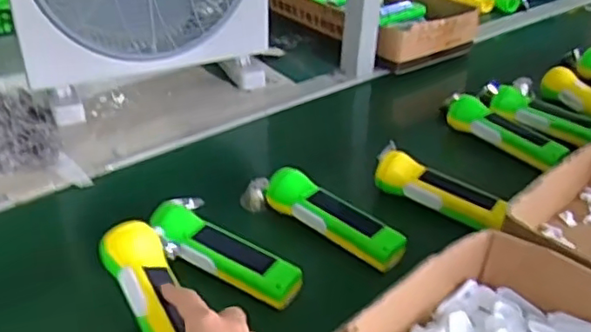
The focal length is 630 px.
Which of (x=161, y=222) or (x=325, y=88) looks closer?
(x=161, y=222)

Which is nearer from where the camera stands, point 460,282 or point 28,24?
point 460,282

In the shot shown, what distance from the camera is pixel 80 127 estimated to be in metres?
0.890

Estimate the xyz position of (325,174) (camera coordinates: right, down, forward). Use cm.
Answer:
(5.6, 1.5, 114.3)

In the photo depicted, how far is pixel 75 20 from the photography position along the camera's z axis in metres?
0.868

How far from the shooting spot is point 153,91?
38.81 inches

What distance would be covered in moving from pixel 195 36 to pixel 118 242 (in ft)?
1.549

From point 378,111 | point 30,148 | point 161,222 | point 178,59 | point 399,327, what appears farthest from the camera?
point 378,111

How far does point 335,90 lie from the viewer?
41.37 inches

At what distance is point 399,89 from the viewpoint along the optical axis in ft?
3.613

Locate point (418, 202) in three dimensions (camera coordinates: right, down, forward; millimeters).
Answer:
(147, 44, 751)

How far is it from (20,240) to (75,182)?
0.261 m

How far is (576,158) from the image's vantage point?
0.690 meters

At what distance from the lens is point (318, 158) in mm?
1134

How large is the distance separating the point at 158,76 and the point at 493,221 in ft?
1.899

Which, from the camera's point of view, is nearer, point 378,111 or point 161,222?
point 161,222

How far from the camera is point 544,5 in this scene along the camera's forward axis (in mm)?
1431

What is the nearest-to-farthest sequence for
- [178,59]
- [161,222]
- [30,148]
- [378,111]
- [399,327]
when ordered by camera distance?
[399,327] < [161,222] < [30,148] < [178,59] < [378,111]

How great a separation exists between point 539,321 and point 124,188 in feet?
2.291

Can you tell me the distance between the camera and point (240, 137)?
1092 mm

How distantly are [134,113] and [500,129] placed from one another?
52.1 cm

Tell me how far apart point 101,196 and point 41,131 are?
0.220m

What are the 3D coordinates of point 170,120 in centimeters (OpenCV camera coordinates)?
(-18.3, -6.7, 91.1)
